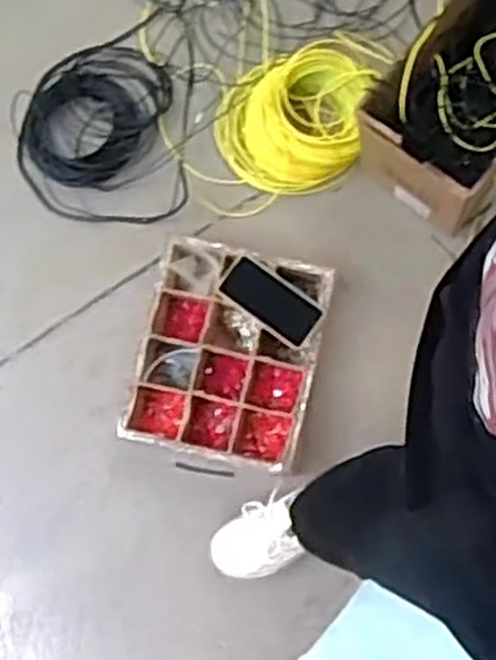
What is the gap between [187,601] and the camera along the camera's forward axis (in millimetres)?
1342

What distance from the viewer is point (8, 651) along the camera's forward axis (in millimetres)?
1369

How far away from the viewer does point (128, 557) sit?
1373 mm

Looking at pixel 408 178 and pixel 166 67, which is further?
pixel 166 67

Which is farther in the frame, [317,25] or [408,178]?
[317,25]

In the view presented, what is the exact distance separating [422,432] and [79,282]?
1035 mm

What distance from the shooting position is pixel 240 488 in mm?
1373

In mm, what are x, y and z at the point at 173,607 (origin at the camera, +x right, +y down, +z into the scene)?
(-113, 427, 1345)

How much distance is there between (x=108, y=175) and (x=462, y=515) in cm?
110.0

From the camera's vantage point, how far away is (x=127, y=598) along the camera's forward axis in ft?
4.464

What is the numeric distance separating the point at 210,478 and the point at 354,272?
1.347 ft

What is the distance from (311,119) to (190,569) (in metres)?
0.761

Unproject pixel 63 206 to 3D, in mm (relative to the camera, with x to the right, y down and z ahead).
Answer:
(-307, -209, 1449)

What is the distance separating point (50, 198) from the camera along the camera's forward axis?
1.454 meters

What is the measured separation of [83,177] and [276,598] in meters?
0.752

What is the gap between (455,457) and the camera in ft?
1.539

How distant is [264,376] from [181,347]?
0.141m

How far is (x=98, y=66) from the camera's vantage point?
147.6 cm

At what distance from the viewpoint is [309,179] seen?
4.550 feet

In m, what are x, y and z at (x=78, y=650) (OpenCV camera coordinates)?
(-0.258, 0.491, 1.356)
